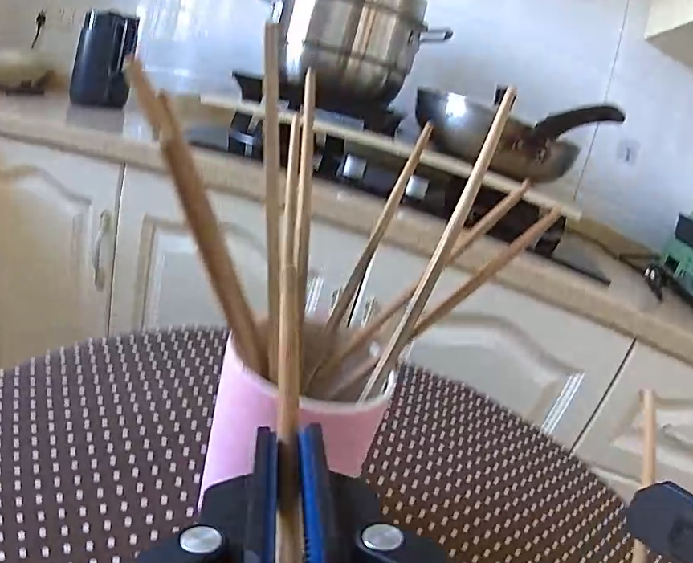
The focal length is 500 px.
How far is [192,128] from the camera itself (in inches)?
34.28

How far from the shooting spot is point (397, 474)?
1.074ft

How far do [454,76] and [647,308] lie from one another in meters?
0.709

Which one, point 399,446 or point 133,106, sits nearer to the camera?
point 399,446

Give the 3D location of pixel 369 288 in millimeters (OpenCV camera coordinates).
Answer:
(32, 10, 686)

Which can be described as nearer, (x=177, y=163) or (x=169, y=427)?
(x=177, y=163)

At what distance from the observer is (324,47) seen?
0.779 meters

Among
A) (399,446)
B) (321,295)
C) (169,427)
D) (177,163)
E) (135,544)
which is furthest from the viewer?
(321,295)

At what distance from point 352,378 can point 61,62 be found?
157.0 centimetres

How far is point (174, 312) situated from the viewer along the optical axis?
2.537ft

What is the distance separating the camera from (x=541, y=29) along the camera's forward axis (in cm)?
100.7

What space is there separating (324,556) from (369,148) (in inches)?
29.53

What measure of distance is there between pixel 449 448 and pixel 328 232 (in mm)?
375

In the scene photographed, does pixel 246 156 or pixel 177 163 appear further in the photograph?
pixel 246 156

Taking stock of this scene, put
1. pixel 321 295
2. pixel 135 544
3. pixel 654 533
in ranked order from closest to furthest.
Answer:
pixel 654 533
pixel 135 544
pixel 321 295

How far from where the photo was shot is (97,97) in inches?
37.41

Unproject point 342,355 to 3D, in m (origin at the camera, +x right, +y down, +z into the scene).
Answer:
(-0.002, 0.037, 0.245)

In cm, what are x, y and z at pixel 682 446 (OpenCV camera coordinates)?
(57.8, 25.9, 65.8)

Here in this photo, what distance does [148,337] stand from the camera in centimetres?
38.7

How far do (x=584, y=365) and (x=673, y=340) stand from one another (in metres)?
0.148

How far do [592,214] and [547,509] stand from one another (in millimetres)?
982

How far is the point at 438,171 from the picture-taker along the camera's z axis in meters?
0.768

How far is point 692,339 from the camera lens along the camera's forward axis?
0.603 metres
